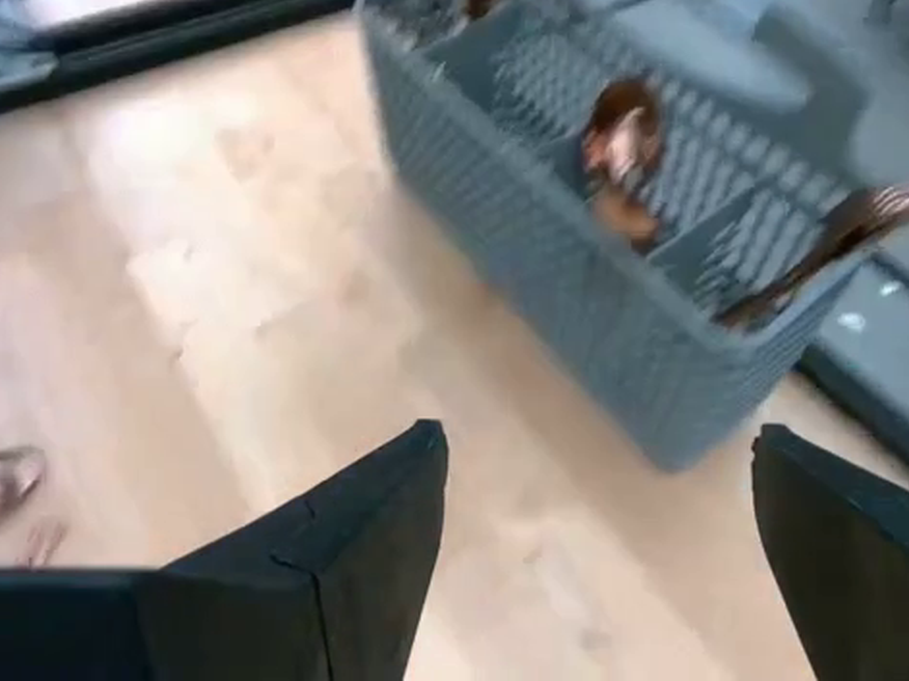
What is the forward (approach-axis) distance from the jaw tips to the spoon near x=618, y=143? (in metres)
Roughly 0.25 metres.

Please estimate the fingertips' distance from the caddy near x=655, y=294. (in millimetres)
I estimate 174 millimetres.

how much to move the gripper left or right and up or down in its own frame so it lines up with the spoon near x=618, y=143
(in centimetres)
Aligning the claw with the spoon near x=618, y=143 in gripper coordinates takes 3 centimetres right and 4 centimetres up.

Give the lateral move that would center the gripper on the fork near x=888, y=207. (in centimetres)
13 centimetres right, approximately.

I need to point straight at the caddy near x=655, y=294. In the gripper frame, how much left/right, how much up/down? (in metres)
The gripper should go 0.04 metres right and 0.02 metres down.

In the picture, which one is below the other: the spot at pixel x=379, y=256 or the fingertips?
In the picture, the fingertips are below the spot at pixel x=379, y=256.

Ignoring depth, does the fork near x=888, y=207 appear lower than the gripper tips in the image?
No.

